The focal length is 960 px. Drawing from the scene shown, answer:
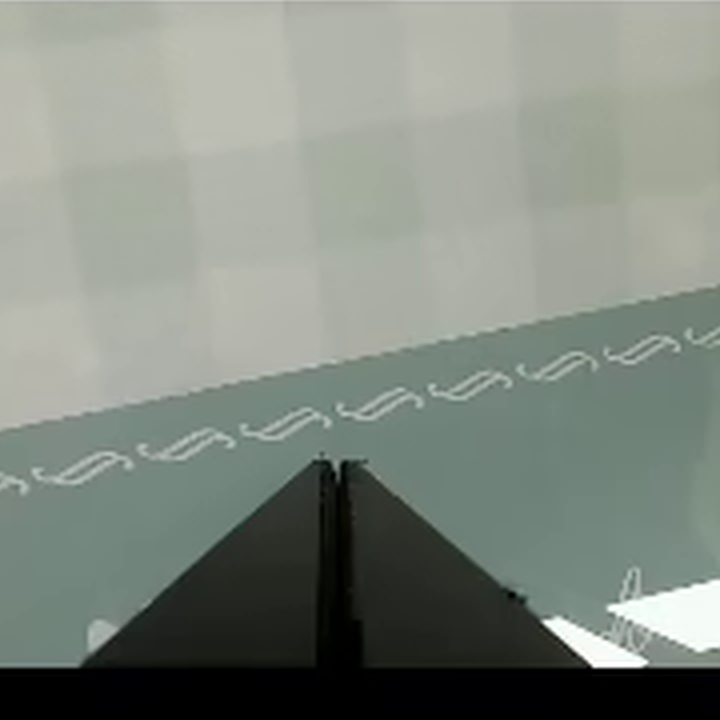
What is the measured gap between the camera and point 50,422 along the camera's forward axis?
0.318m

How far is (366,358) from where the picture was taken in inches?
13.45

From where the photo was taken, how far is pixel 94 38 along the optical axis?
29.8 centimetres

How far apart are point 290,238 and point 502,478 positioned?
4.82 inches

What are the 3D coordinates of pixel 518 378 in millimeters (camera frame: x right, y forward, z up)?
(59, 359, -7)

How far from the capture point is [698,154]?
1.179ft

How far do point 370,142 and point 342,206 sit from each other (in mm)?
24

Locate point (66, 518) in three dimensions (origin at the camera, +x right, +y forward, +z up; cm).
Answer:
(-10.0, 32.5, -5.4)

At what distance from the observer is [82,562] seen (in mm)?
329

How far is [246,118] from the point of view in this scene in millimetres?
315

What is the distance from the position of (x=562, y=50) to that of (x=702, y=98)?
5.9 centimetres

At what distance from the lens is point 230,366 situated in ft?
1.081

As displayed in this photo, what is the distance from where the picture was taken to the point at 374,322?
1.114 feet

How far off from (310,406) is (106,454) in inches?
2.82

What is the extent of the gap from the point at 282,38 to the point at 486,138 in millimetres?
79

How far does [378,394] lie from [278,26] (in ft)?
0.427

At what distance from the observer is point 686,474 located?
0.387m

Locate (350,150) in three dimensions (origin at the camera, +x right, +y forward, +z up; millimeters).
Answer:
(-3, 325, 71)
